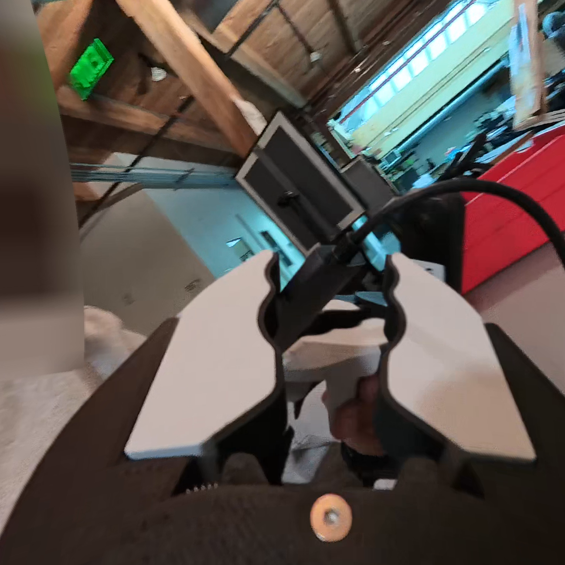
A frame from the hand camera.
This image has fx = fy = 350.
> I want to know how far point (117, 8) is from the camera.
290.1 cm
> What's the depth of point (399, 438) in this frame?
7.1 cm
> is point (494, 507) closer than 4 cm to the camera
No
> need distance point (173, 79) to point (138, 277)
233.8 cm
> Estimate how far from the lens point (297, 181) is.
87.1 cm
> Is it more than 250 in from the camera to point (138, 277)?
No
